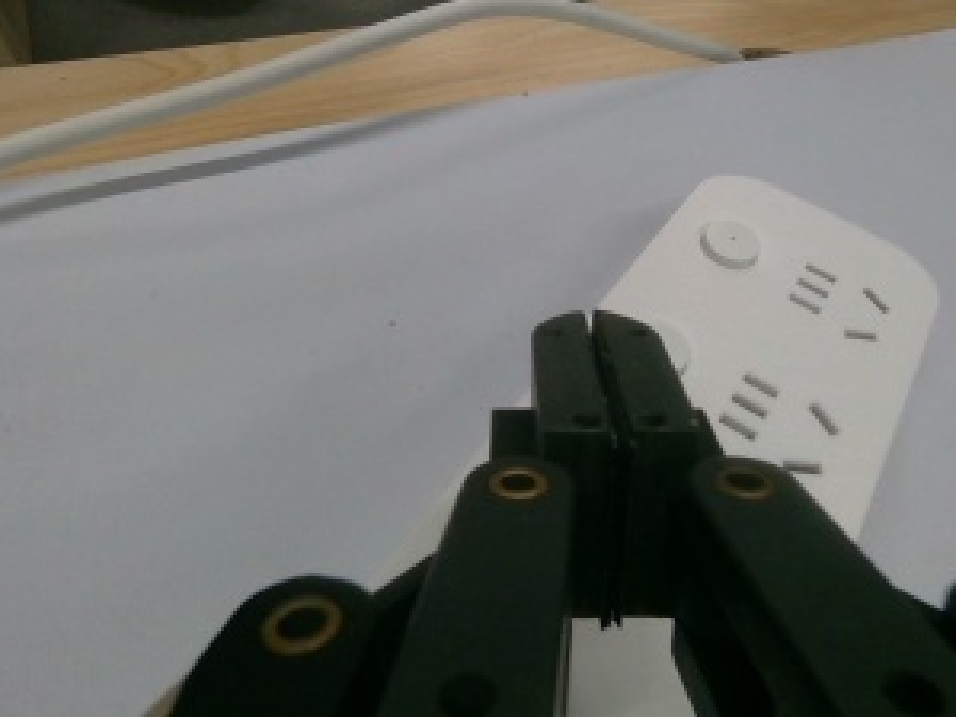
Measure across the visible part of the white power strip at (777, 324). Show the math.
True size ≈ 6.6 cm
Edges: (653, 240), (899, 408)
Size in pixels = sqrt((899 - 653)^2 + (408 - 240)^2) = 298 px
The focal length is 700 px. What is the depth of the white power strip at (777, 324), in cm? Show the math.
Depth = focal length * true size / size in pixels = 700 * 6.6 / 298 = 15.5 cm
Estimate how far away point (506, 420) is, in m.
0.090
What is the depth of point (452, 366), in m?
0.178
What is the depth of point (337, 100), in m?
0.261
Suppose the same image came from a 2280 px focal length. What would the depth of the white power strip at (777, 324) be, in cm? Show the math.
Depth = focal length * true size / size in pixels = 2280 * 6.6 / 298 = 50.5 cm
